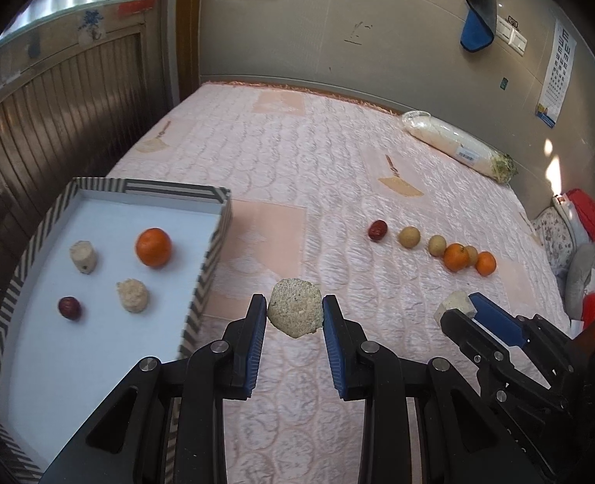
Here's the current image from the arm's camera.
Operator: The point at (332, 230) — depth?
Robot: 24.9 centimeters.
Operator: which of the point at (110, 379) and the point at (269, 172) does the camera see from farther away
Robot: The point at (269, 172).
Operator: Tell me if the point at (376, 193) is farther away than the point at (295, 247). Reply YES or NO.
Robot: YES.
Operator: Guess how far the point at (330, 230) is from the lens.
Robot: 24.8 centimeters.
Operator: I'd like to know the distance between the point at (192, 119) and the point at (330, 230).
Robot: 33.2 centimeters.
Operator: Range to the point at (192, 119)?
Robot: 36.6 centimeters.
